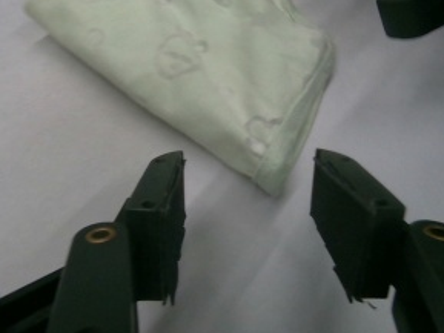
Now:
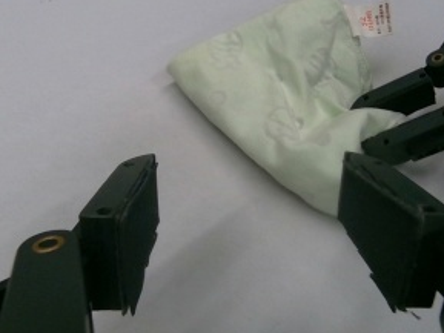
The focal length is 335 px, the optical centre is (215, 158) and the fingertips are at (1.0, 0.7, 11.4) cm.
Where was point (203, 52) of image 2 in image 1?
out of view
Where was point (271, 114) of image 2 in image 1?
[162, 45]
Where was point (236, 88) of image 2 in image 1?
[115, 21]
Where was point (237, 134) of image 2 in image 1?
[123, 78]
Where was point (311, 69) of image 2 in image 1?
out of view
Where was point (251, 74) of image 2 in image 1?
[131, 2]
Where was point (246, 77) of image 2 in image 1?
[126, 6]
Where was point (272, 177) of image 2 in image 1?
[169, 125]
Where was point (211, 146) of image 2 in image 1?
[93, 98]
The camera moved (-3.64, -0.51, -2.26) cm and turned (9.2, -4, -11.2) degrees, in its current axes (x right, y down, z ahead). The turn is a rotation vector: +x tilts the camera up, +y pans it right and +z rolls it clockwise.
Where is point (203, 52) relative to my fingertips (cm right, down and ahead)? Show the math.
Match in image 1: out of view, so can't triangulate
Depth by eye ≈ 18.0 cm
Right of the camera = (x - centre x) × depth / focal length = (203 - 215) × 18.0 / 335 = -0.6 cm
Down from the camera = (y - centre y) × depth / focal length = (52 - 158) × 18.0 / 335 = -5.7 cm
Offset = (right, down, depth) - fingertips = (-0.6, -5.7, 18.0) - (1.0, 0.7, 11.4) = (-1.6, -6.4, 6.6) cm
Between the fingers? no
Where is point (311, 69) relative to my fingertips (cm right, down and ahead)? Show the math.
Match in image 1: out of view, so can't triangulate
Depth by eye ≈ 17.9 cm
Right of the camera = (x - centre x) × depth / focal length = (311 - 215) × 17.9 / 335 = 5.1 cm
Down from the camera = (y - centre y) × depth / focal length = (69 - 158) × 17.9 / 335 = -4.8 cm
Offset = (right, down, depth) - fingertips = (5.1, -4.8, 17.9) - (1.0, 0.7, 11.4) = (4.1, -5.5, 6.5) cm
Between the fingers? no
